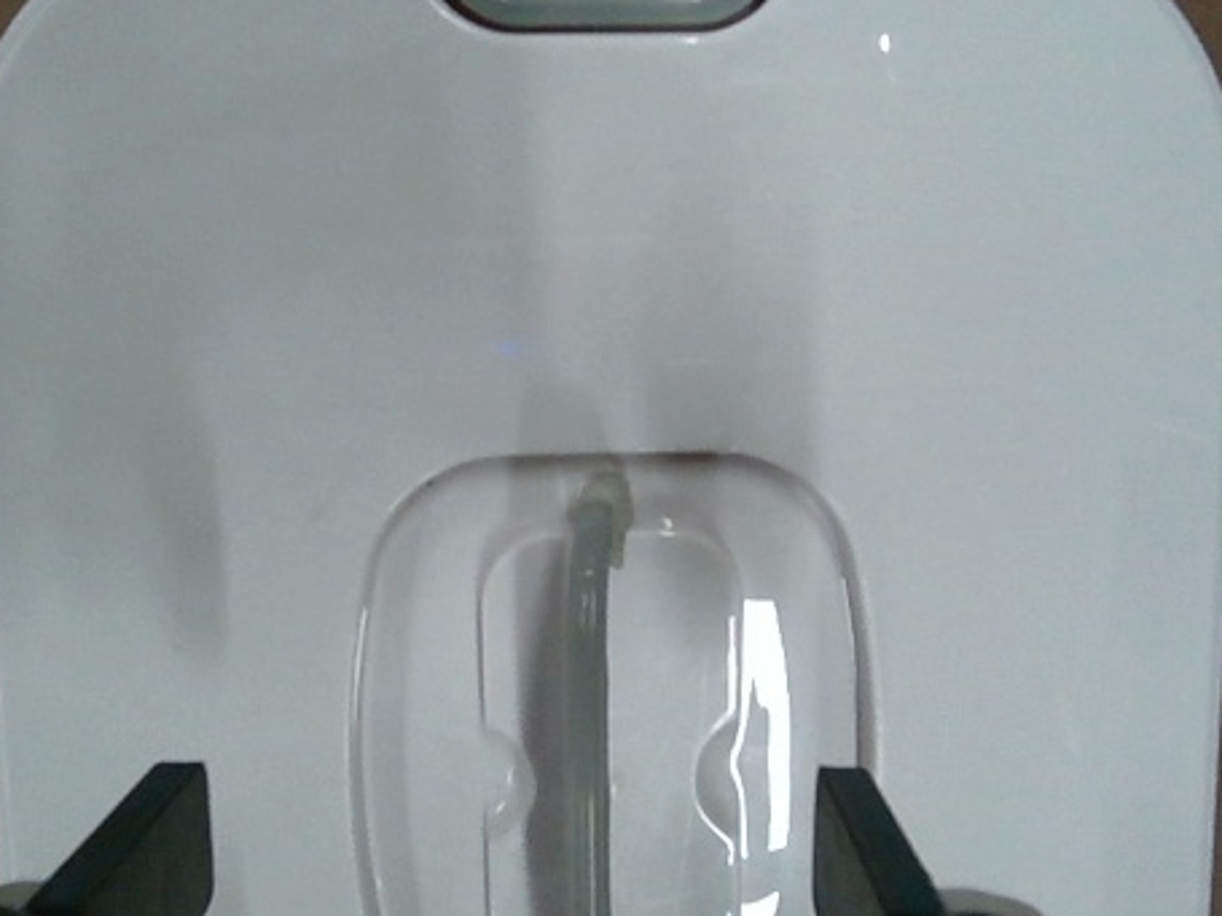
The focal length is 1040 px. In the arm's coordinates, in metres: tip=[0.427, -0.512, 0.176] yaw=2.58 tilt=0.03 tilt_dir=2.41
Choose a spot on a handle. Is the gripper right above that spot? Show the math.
Handle: pixel (589, 772)
Where the gripper would land: (517, 745)
Gap right in the image ≈ 0.013 m
Gap up in the image ≈ -0.006 m
Image right, in the arm's axes = (cos(yaw), sin(yaw)) = (cos(2.58), sin(2.58)) = (-0.846, 0.533)
Image up, in the arm's axes = (-sin(yaw), cos(yaw)) = (-0.533, -0.846)
Move = gap right * image right + gap up * image up = 0.013 * (-0.846, 0.533) + (-0.006) * (-0.533, -0.846) = (-0.008, 0.012) m
Goal = tip + move = (0.427, -0.512) + (-0.008, 0.012) = (0.419, -0.500) m
Length of the move = sqrt((-0.008)^2 + 0.012^2) = 0.014 m
Lined up (within 0.02 m)? 0.014 < 0.02, so yes
